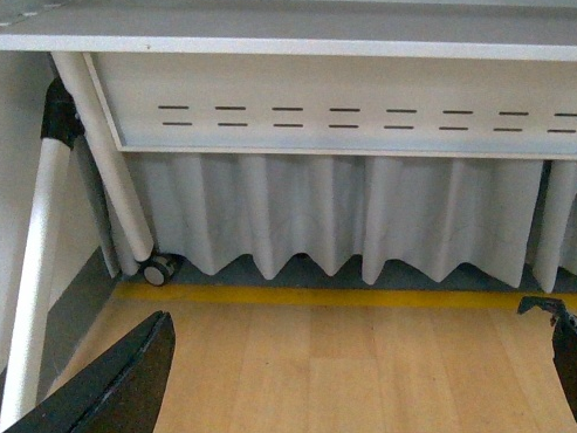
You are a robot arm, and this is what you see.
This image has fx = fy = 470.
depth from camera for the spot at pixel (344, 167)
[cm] 84.9 cm
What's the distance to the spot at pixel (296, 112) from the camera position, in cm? 75.4 cm
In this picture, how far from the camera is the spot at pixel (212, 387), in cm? 77.3 cm
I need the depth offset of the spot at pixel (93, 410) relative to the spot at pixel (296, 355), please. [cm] -75.0 cm
